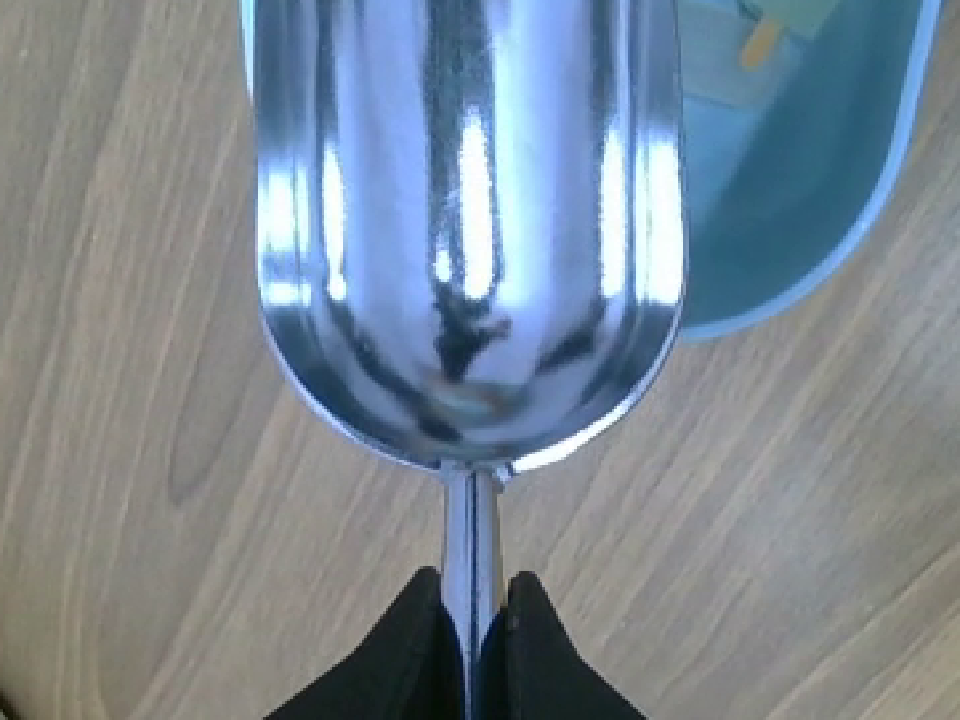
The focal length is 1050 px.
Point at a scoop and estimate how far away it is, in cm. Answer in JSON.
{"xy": [469, 99], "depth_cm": 11.1}
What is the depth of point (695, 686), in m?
0.266
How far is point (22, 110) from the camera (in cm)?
22.6
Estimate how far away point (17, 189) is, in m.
0.236
